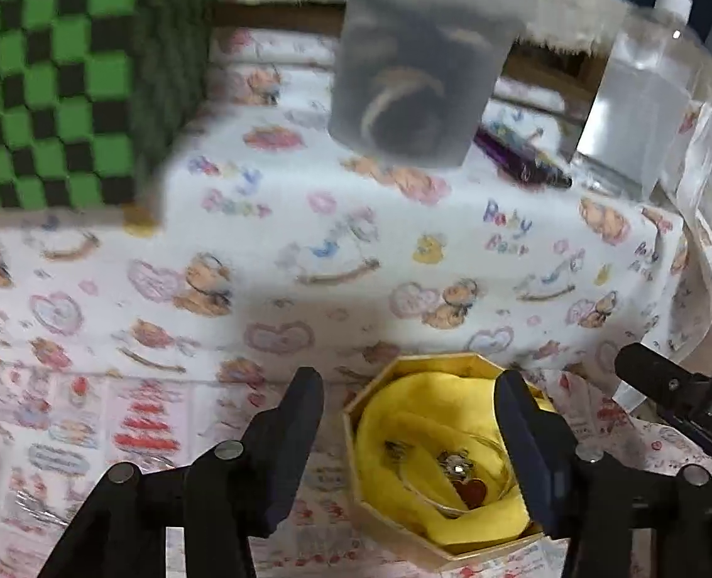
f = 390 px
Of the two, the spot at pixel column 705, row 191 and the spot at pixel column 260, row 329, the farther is the spot at pixel column 705, row 191.
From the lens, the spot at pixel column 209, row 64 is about 7.8 inches away.
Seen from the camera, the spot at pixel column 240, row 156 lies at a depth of 6.1 inches.
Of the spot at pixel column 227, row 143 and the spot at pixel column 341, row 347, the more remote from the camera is the spot at pixel column 341, row 347.
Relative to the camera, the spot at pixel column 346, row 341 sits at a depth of 8.5 inches.
